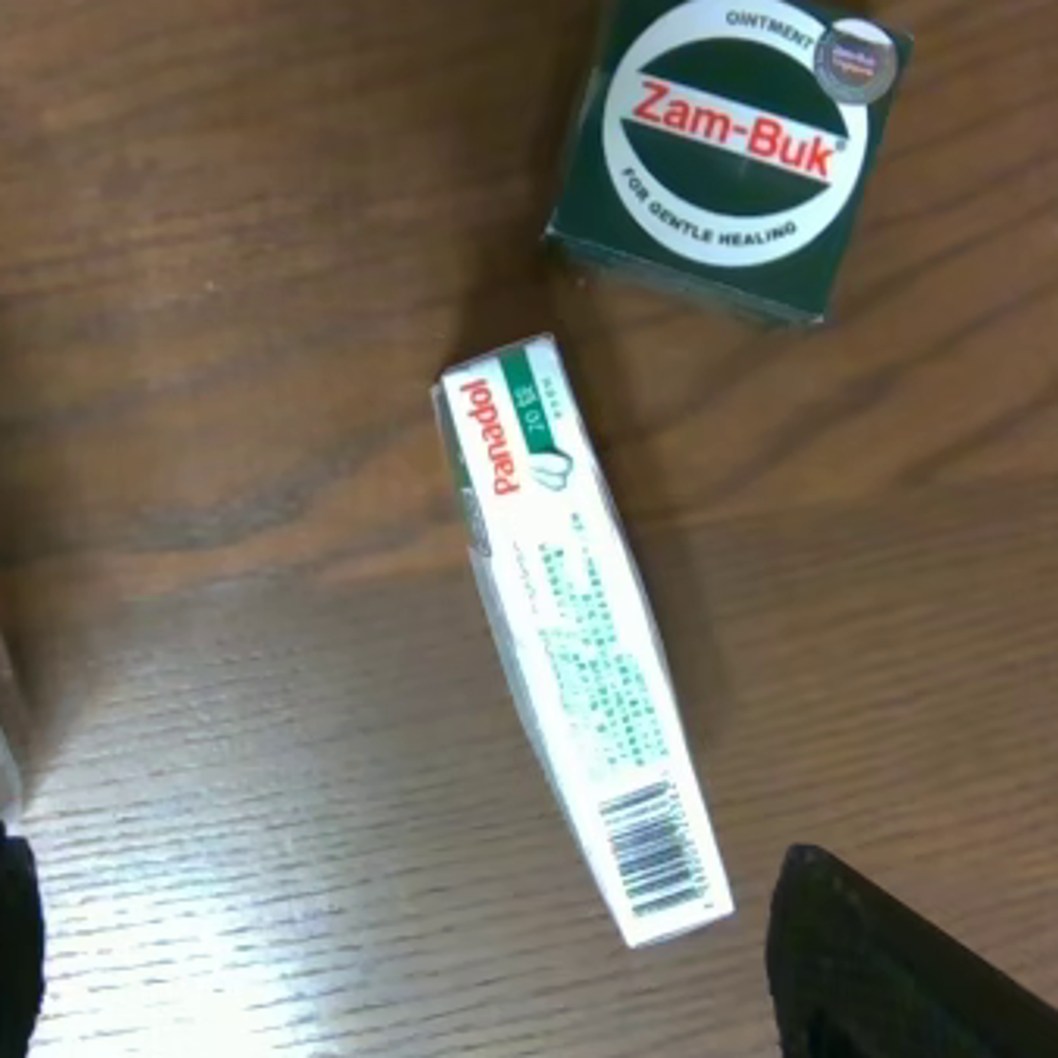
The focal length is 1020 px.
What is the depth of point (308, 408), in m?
0.241
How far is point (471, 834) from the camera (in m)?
0.252
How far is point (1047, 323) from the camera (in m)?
0.243
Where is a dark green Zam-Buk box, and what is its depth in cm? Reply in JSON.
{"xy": [724, 151], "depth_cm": 21.1}
